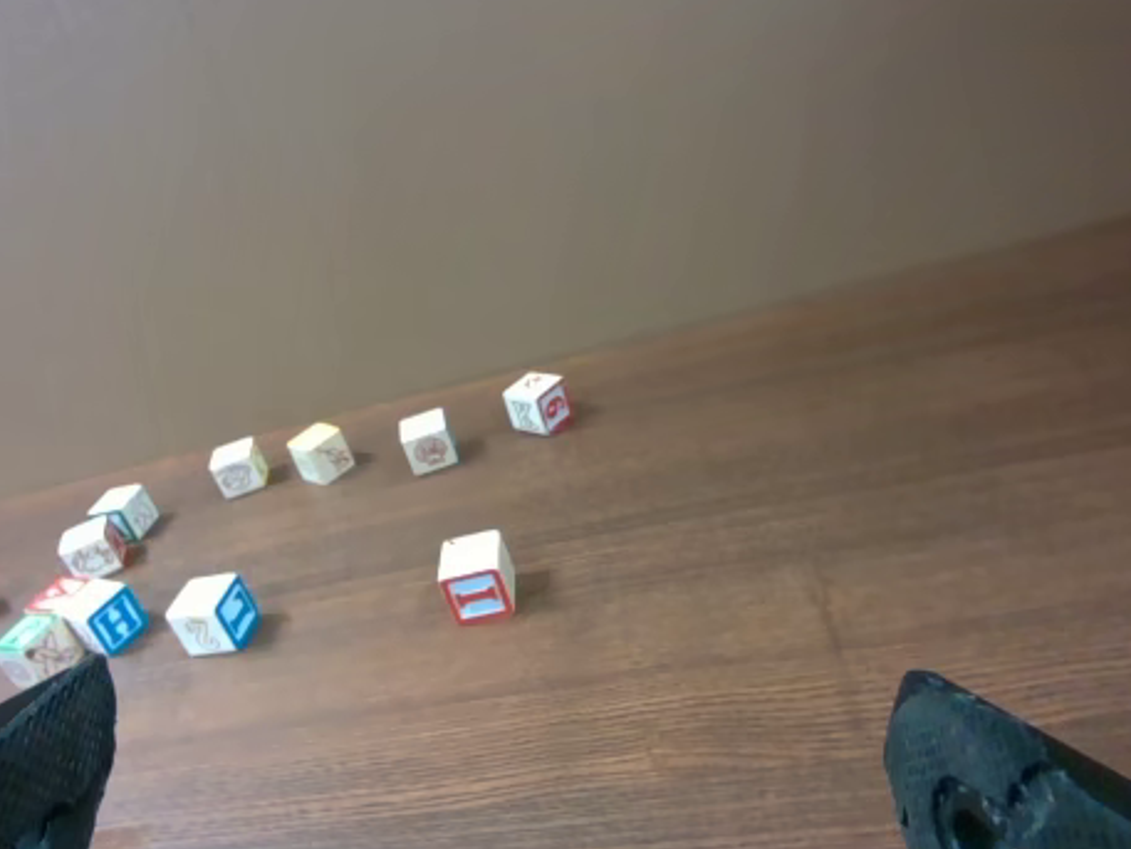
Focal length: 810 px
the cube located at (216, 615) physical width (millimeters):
41
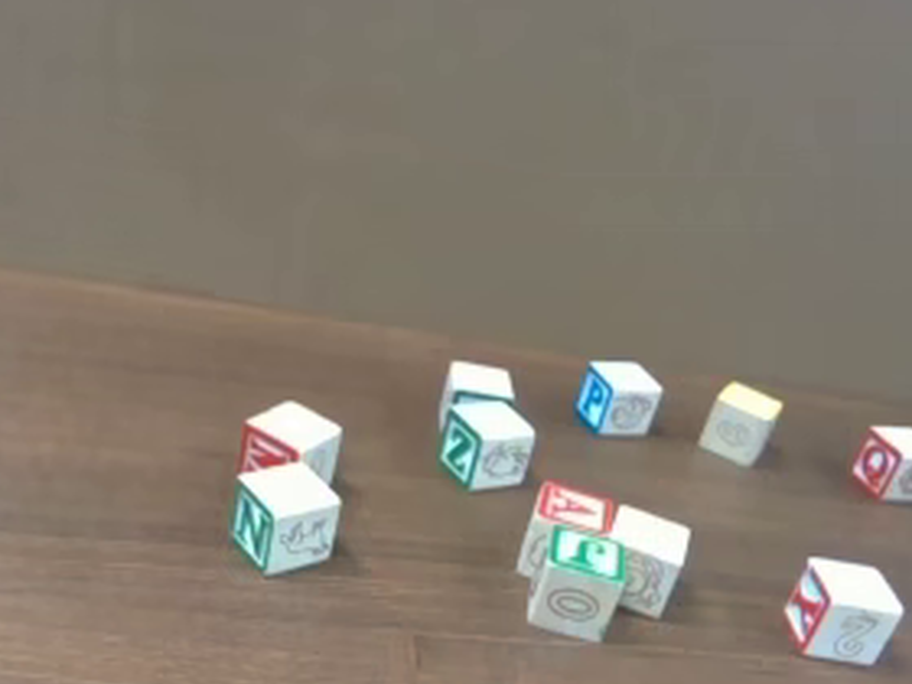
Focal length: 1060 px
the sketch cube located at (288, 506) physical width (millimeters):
40
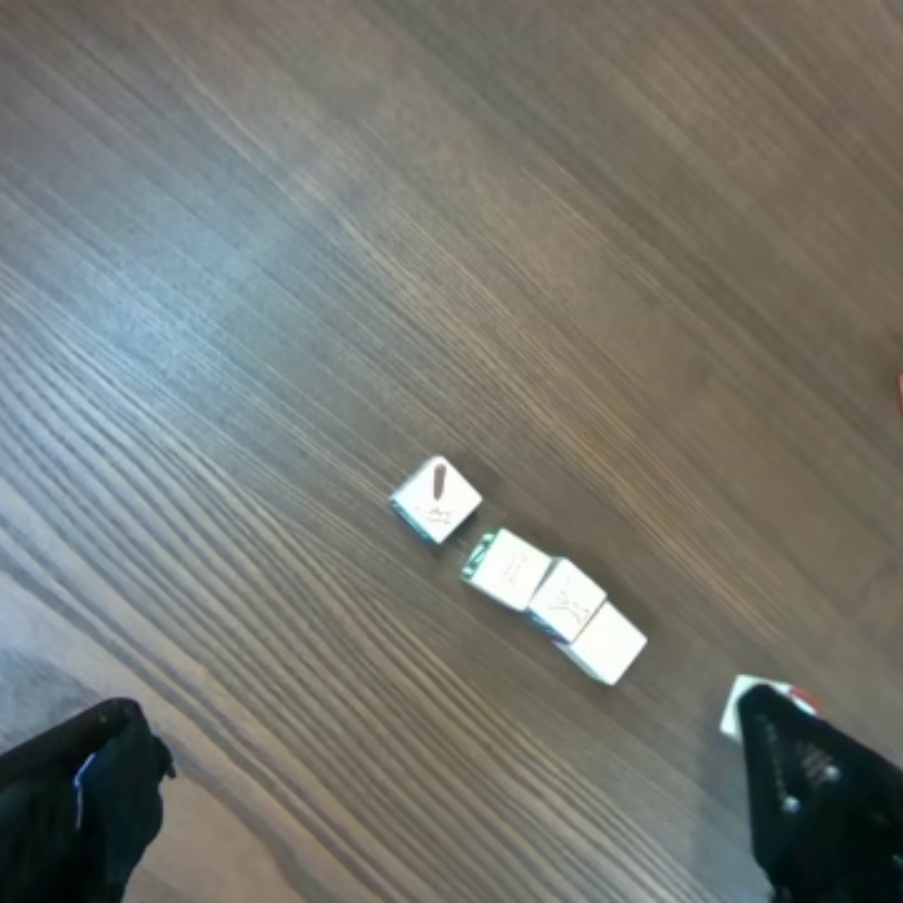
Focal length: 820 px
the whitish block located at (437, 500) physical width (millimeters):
33
